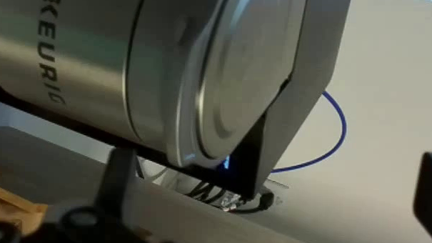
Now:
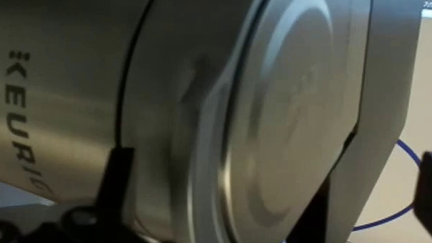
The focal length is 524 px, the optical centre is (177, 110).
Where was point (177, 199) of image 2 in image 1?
[166, 110]
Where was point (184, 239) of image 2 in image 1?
[168, 138]
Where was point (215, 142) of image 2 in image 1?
[196, 75]
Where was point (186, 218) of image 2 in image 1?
[171, 123]
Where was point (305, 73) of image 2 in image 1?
[257, 30]
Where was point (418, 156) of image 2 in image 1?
[342, 109]
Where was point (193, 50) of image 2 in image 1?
[185, 9]
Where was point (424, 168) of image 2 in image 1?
on the gripper
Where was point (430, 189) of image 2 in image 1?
on the gripper
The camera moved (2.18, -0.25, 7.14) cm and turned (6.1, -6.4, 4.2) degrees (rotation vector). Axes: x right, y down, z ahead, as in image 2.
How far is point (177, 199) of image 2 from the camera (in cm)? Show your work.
In image 1: (166, 110)
Lens distortion: small
With the camera's turn undone = (166, 110) rotated by (-6.1, 6.4, -4.2) degrees = (227, 165)
Shift in x = 227 − 177 = 50 px
Pixels from centre = 227 − 177 = 50 px
Depth = (focal length × move right − pixels from centre × move ahead) ÷ shift = (524 × 2.18 − 50 × 7.14) ÷ 50 = (1142.32 − 357) ÷ 50 = 785.32 ÷ 50 = 15.7 cm
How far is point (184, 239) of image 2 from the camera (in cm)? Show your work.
In image 1: (168, 138)
Lens distortion: small
With the camera's turn undone = (168, 138) rotated by (-6.1, 6.4, -4.2) degrees = (231, 193)
Shift in x = 231 − 184 = 47 px
Pixels from centre = 231 − 177 = 54 px
Depth = (focal length × move right − pixels from centre × move ahead) ÷ shift = (524 × 2.18 − 54 × 7.14) ÷ 47 = (1142.32 − 385.56) ÷ 47 = 756.76 ÷ 47 = 16.1 cm
